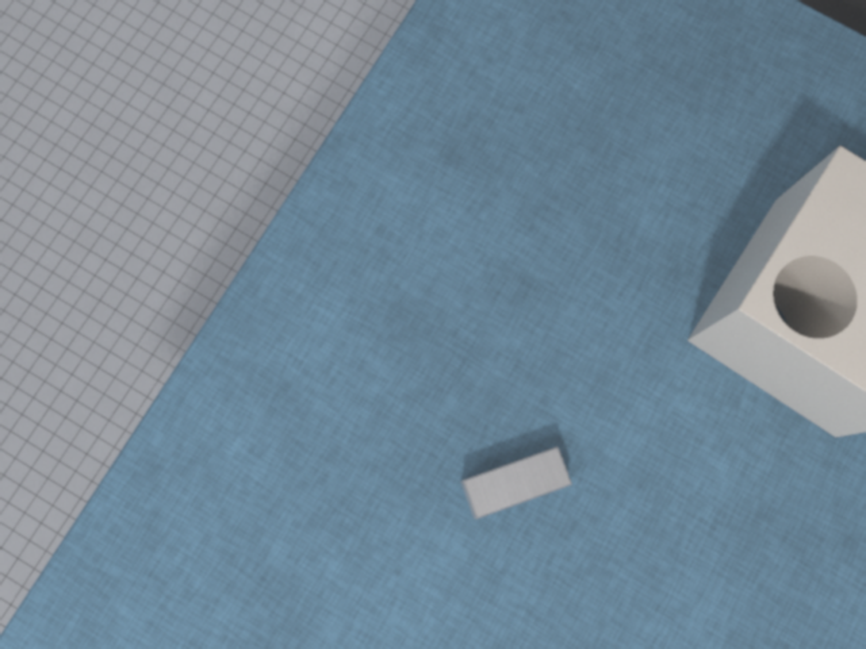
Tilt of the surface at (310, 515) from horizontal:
0 deg
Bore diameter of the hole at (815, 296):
4 centimetres
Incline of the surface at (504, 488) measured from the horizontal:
0 deg
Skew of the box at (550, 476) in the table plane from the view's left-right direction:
19 deg
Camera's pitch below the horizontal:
78 deg
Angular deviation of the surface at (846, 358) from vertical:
90 deg
